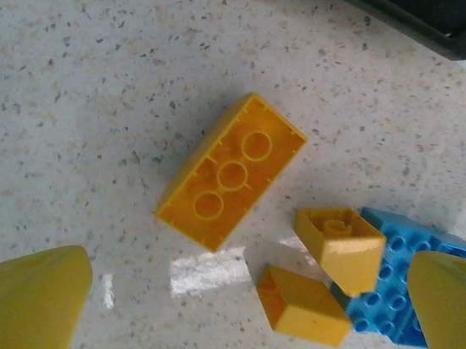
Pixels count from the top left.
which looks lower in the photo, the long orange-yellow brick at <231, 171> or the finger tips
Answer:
In the photo, the finger tips appear lower than the long orange-yellow brick at <231, 171>.
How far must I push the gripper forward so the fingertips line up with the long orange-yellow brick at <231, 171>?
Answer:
0.050 meters more.
